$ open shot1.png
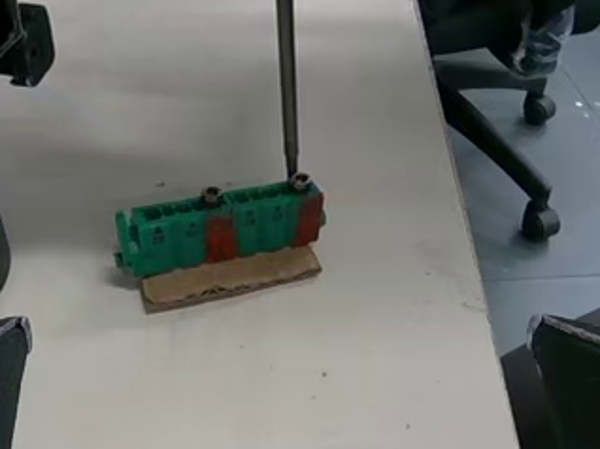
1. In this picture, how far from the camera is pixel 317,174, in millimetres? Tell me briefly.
Its depth is about 204 mm.
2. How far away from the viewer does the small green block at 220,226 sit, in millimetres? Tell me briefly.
Somewhere near 165 mm.
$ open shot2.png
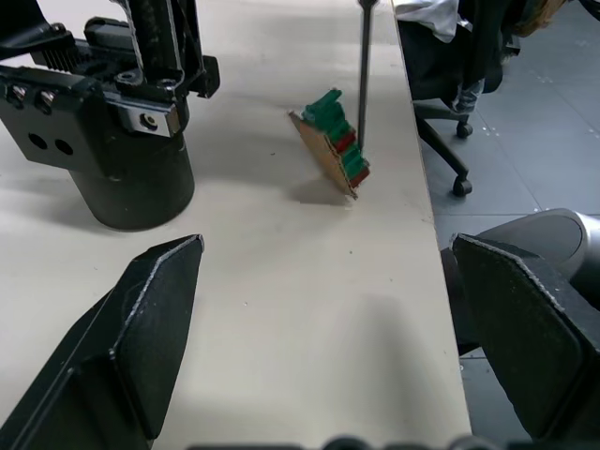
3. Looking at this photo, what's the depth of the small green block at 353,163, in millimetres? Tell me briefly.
The depth is 162 mm.
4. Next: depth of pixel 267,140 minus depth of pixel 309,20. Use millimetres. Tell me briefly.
Looks like -118 mm.
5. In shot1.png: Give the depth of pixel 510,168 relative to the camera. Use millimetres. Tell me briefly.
The depth is 1190 mm.
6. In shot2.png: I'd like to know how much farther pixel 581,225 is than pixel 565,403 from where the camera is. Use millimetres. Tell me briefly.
Around 229 mm, I think.
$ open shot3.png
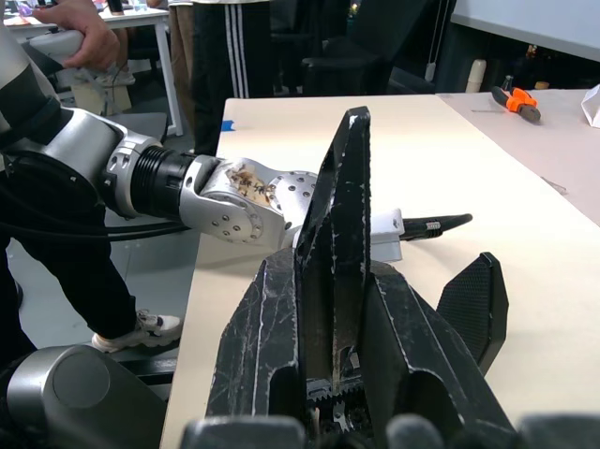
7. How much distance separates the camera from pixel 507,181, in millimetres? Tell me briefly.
Maybe 425 mm.
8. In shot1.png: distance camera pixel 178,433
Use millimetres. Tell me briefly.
That's 141 mm.
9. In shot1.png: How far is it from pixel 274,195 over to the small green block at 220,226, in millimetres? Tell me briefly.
approx 15 mm
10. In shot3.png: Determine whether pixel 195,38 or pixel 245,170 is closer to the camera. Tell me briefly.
Pixel 245,170 is closer.
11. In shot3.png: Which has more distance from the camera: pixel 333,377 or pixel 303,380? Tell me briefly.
Pixel 333,377 is further away.
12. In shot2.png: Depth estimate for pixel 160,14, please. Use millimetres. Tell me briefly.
Pixel 160,14 sits about 101 mm away.
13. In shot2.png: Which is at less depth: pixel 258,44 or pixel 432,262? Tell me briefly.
Pixel 432,262 is nearer the lens.
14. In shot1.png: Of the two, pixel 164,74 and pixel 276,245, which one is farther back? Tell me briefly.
Pixel 164,74 lies farther out.
